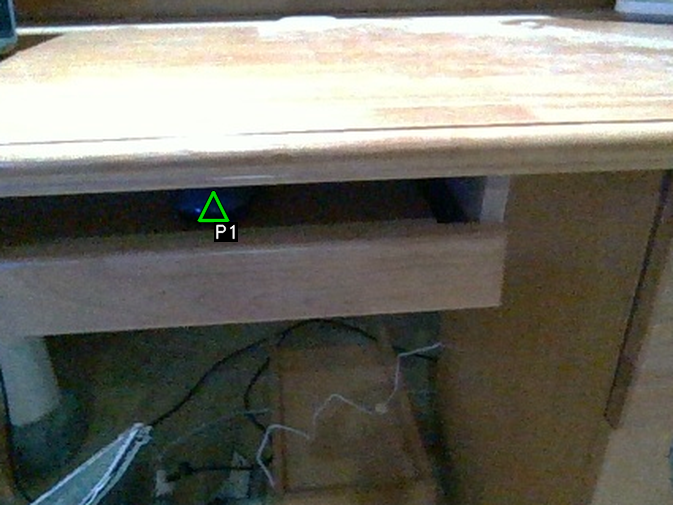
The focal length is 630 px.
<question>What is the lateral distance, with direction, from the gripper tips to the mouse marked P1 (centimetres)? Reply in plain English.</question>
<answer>Approximately 8.9 centimetres to the left.</answer>
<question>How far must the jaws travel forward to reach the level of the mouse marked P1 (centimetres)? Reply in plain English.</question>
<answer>I'd say 25.5 centimetres.</answer>
